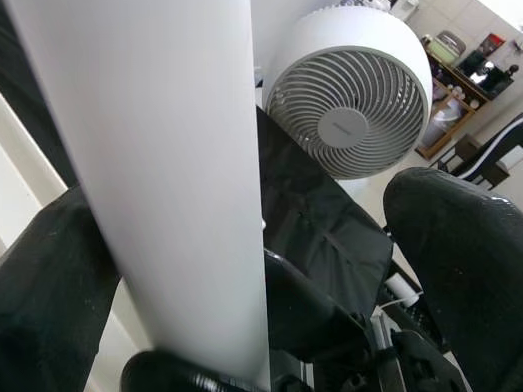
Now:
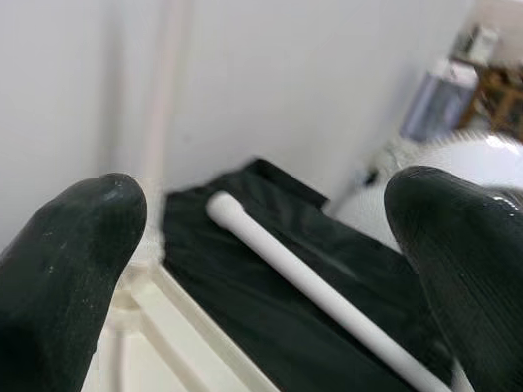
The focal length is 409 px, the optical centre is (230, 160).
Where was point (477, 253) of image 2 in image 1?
on the gripper
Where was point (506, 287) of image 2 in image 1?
on the gripper
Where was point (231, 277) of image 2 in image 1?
[3, 44]
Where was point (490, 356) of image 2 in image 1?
on the gripper
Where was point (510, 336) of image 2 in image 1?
on the gripper
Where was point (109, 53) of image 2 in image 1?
out of view
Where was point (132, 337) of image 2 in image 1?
out of view
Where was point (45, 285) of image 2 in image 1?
on the gripper
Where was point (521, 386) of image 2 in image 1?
on the gripper
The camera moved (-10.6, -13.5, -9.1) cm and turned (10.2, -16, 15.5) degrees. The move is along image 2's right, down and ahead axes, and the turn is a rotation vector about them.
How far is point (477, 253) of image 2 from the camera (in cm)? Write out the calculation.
Same point in image 1: it moves with the camera, so can't triangulate
Depth by eye ≈ 7.0 cm
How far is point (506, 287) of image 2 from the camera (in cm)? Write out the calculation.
Same point in image 1: it moves with the camera, so can't triangulate
Depth by eye ≈ 6.3 cm
